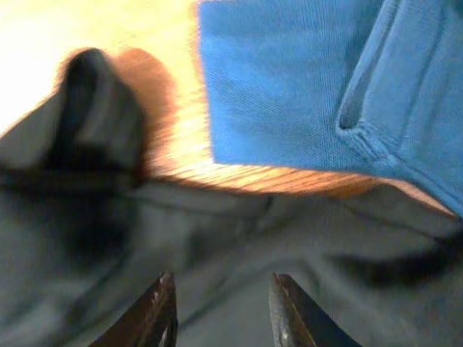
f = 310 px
**Question:** Is the cloth at pixel (56, 234) leftward or rightward of the gripper?
(a) left
(b) right
**Answer:** (a)

**Question:** How far must you still advance to be level with the cloth at pixel (56, 234)?
(a) 47 millimeters
(b) 103 millimeters
(c) 485 millimeters
(d) 223 millimeters
**Answer:** (a)

